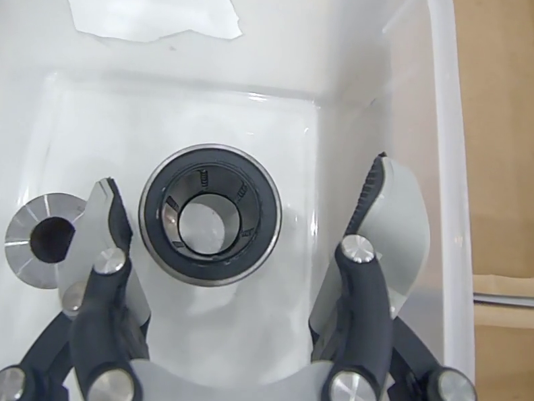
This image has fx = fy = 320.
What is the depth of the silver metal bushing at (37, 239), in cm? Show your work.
True size ≈ 3.6 cm
Edges: (23, 282), (54, 193)
Size in the image = √((54 − 23)² + (282 − 193)²) = 94 px
Distance from the camera = focal length × true size / size in the image = 320 × 3.6 / 94 = 12.3 cm
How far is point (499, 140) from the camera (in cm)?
21.3
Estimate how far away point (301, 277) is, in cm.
18.4
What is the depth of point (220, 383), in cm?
16.8
